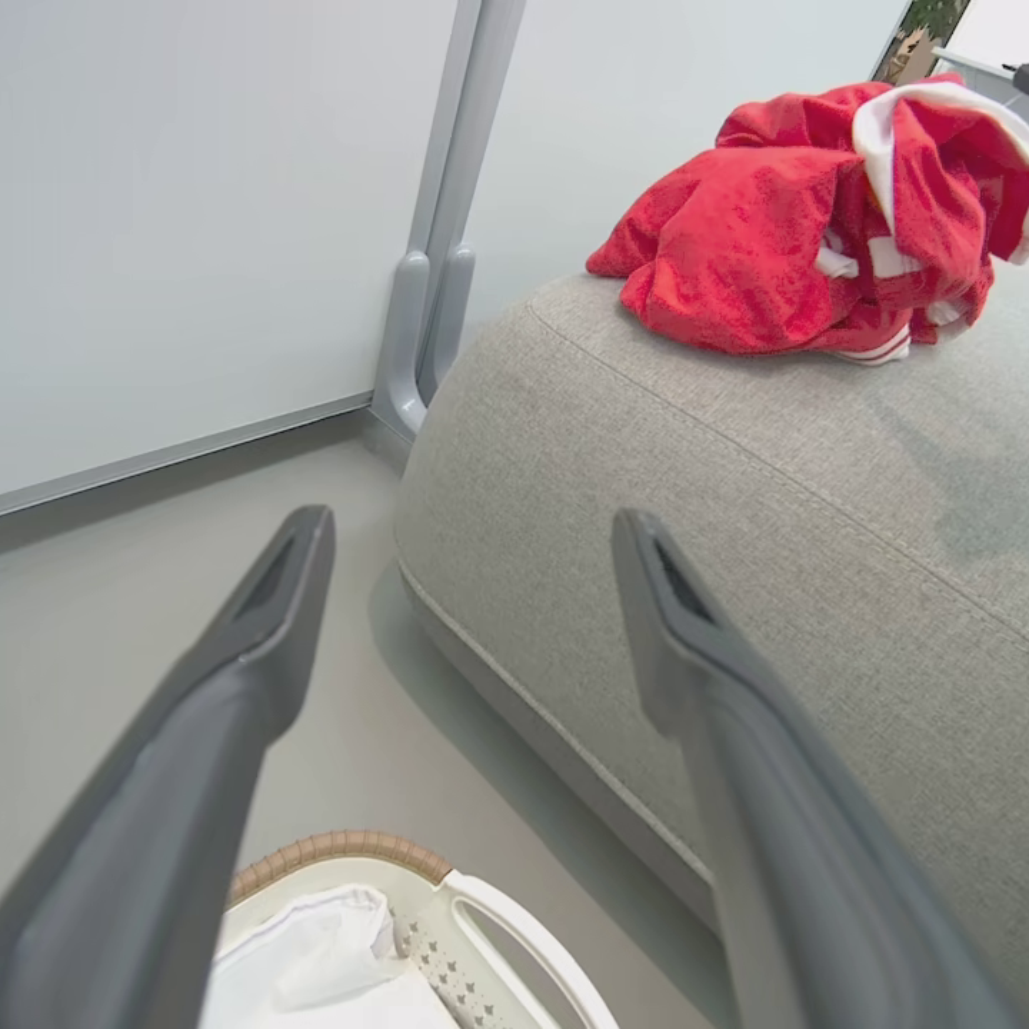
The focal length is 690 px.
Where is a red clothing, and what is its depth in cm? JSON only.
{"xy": [816, 237], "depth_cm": 34.9}
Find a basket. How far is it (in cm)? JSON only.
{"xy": [435, 895], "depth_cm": 32.3}
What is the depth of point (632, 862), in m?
0.502
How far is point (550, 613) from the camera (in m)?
0.419
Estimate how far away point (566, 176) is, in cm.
79.7
